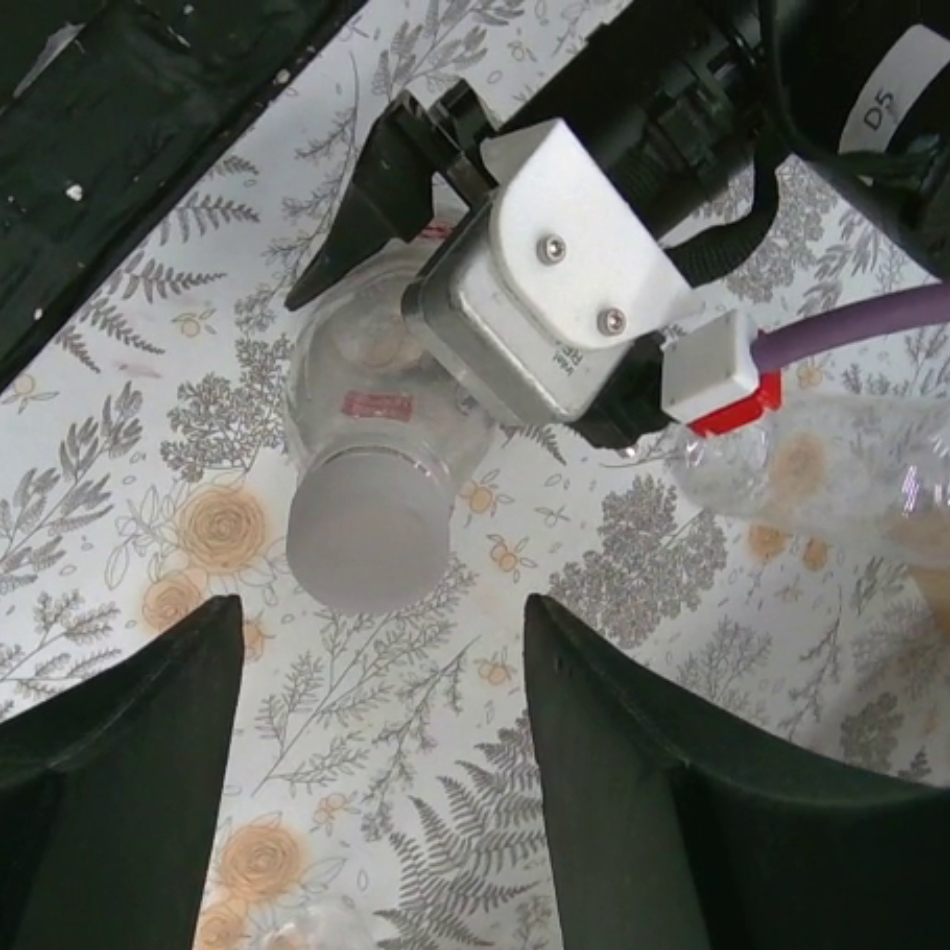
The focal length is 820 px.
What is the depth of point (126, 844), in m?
0.09
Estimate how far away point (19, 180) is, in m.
0.33
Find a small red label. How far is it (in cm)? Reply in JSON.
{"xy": [358, 406], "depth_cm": 17.9}
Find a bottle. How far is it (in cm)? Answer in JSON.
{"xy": [911, 481], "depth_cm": 31.4}
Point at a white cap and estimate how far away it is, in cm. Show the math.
Pixel: (368, 531)
Edge pixels: (363, 611), (374, 451)
Span in pixels = √((374 − 363)² + (611 − 451)²) = 160 px
Real span ≈ 3.2 cm
Distance = focal length × real span / span in pixels = 820 × 3.2 / 160 = 16.4 cm
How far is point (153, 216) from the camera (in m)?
0.35
